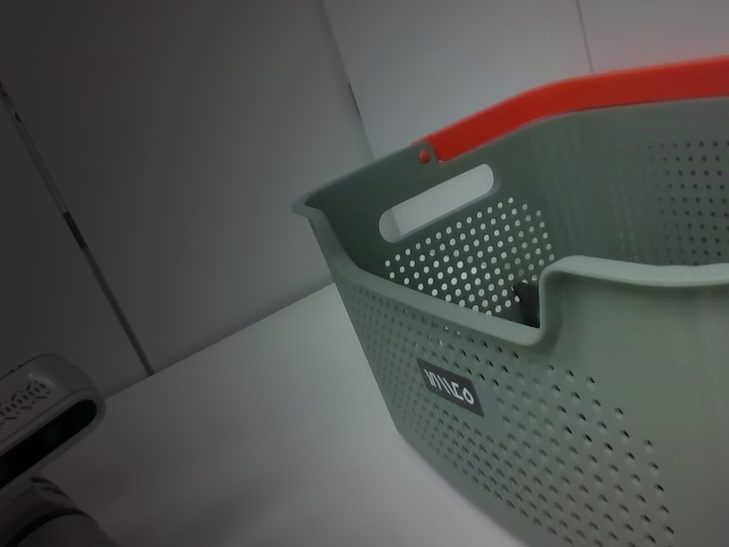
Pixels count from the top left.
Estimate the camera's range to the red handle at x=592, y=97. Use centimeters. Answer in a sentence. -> In camera coordinates, the red handle at x=592, y=97 has a depth of 52.8 centimetres.
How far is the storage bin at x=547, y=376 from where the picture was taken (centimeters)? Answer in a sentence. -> The estimated depth of the storage bin at x=547, y=376 from the camera is 28.2 centimetres.
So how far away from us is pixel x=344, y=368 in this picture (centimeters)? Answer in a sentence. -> From the viewpoint of this photo, pixel x=344, y=368 is 67.8 centimetres away.
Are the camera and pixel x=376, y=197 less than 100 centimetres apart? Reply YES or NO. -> YES
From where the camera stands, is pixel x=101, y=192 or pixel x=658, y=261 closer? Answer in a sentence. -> Out of pixel x=101, y=192 and pixel x=658, y=261, closest to the camera is pixel x=658, y=261.
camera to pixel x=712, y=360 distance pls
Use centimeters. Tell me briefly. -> Measured from the camera, pixel x=712, y=360 is 21.0 centimetres away.
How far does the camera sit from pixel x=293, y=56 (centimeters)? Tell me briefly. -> The camera depth at pixel x=293, y=56 is 84.9 centimetres.
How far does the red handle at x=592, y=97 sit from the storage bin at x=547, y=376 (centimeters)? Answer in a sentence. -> The storage bin at x=547, y=376 and the red handle at x=592, y=97 sit about 31.8 centimetres from each other.
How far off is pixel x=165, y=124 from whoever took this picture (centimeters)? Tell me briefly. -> Pixel x=165, y=124 is at a depth of 80.2 centimetres.
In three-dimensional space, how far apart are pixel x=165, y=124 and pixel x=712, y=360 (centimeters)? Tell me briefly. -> The estimated distance from pixel x=712, y=360 to pixel x=165, y=124 is 71.2 centimetres.
